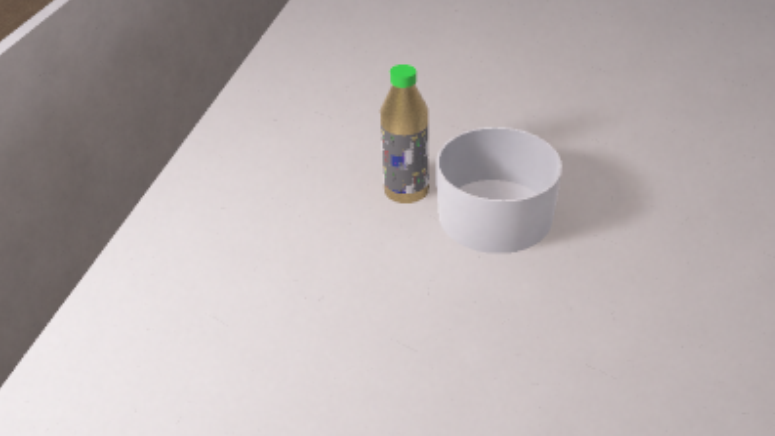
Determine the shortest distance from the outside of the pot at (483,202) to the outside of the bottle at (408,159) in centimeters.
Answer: approx. 2.0 centimetres
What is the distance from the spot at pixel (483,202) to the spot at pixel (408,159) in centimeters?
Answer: approx. 12.3 centimetres
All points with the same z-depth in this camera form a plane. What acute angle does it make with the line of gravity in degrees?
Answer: approx. 40 deg
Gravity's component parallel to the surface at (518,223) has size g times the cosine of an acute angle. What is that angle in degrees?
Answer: approx. 2 deg
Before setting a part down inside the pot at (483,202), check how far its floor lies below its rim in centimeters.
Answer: approx. 7.7 centimetres
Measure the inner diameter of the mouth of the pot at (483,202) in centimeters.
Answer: approx. 13.8 centimetres
